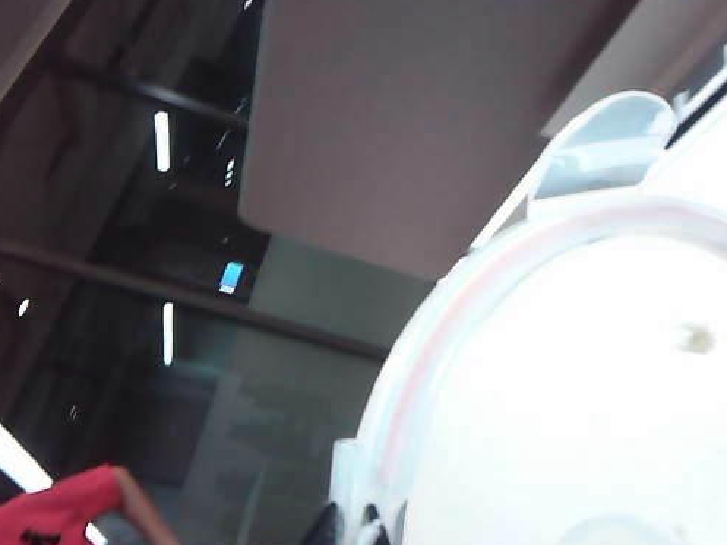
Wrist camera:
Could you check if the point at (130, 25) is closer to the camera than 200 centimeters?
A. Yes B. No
B. No
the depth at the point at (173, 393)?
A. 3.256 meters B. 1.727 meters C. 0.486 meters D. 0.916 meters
A. 3.256 meters
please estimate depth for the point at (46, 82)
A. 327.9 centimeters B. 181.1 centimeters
A. 327.9 centimeters
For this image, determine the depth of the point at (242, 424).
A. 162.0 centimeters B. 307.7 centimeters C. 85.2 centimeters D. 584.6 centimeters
B. 307.7 centimeters
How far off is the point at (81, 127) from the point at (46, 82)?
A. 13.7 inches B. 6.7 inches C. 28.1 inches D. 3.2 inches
A. 13.7 inches
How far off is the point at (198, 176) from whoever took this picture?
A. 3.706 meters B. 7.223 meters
A. 3.706 meters
